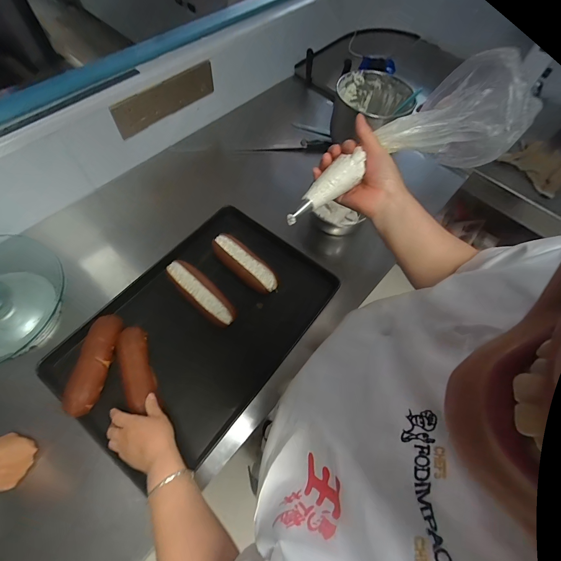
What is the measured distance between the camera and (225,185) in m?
1.19

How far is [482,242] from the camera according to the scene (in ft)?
4.44

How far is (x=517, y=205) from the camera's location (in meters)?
1.09

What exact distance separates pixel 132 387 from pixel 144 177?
761 mm

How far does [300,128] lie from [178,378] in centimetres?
92.4

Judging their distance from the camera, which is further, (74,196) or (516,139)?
(74,196)

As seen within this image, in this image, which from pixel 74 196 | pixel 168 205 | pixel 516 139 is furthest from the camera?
pixel 168 205

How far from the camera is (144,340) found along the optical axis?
0.66m

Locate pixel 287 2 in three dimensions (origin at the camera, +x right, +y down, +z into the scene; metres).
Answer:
(0.034, -1.421, 1.529)

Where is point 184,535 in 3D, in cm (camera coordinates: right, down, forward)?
(-11.1, 29.6, 34.7)

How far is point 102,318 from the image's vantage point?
2.161 feet

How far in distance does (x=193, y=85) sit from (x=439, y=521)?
114.5 cm

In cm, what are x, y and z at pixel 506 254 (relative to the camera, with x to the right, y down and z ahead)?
(23.1, -2.6, 30.5)

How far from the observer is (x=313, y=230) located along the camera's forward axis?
87.6 cm

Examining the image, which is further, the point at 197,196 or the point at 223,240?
the point at 197,196

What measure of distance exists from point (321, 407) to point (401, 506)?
0.344ft

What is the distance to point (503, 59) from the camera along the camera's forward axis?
0.39 metres

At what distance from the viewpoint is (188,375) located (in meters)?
0.65

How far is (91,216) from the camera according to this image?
3.349 feet

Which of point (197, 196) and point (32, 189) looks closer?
point (32, 189)

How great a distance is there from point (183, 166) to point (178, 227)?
9.62 inches

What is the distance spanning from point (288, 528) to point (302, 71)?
1.56 m

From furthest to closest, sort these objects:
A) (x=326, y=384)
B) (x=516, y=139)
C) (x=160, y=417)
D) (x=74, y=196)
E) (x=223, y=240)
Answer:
(x=74, y=196)
(x=223, y=240)
(x=160, y=417)
(x=516, y=139)
(x=326, y=384)
